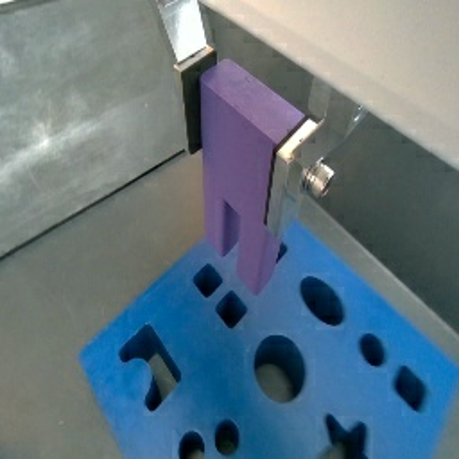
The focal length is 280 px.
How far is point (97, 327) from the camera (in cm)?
29.7
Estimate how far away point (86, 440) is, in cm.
24.4
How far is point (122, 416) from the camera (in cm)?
20.9
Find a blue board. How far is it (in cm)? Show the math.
Pixel: (352, 372)
Endpoints: (92, 341), (427, 341)
Size in pixels = 427 - 92 = 335 px
Actual size ≈ 29.1 cm
Depth = focal length * actual size / size in pixels = 280 * 29.1 / 335 = 24.3 cm
